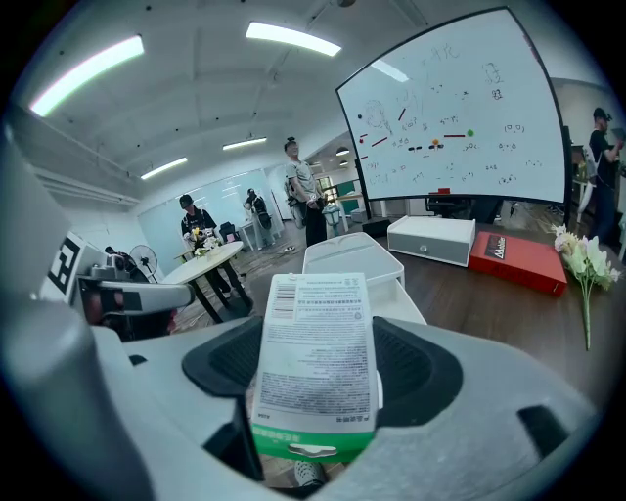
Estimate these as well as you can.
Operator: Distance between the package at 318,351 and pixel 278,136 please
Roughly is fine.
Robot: approximately 5988 mm
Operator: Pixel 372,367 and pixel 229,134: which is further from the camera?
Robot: pixel 229,134
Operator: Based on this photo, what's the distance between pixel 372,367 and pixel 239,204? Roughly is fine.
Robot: approximately 5247 mm
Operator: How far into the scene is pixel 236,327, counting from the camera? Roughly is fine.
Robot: approximately 68 mm
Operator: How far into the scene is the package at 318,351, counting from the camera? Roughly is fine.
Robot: approximately 75 mm
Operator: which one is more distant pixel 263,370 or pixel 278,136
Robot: pixel 278,136
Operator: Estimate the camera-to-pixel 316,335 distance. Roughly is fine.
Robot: approximately 79 mm
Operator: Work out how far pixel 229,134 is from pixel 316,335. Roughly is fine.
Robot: approximately 5331 mm
